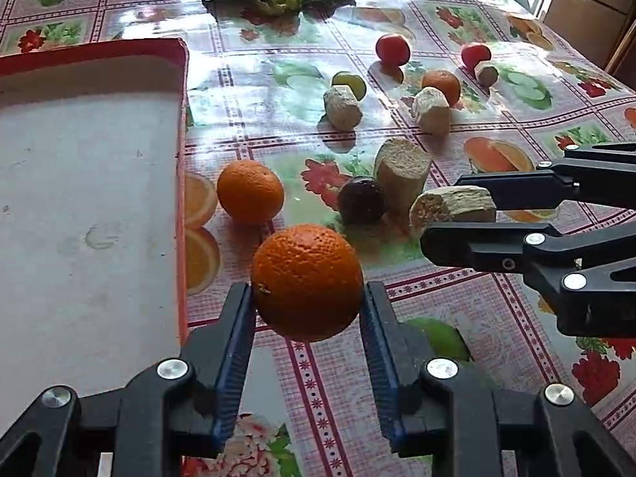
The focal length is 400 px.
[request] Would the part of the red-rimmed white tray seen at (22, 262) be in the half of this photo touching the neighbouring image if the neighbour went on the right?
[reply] no
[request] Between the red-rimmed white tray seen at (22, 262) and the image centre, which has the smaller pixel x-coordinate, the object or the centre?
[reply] the object
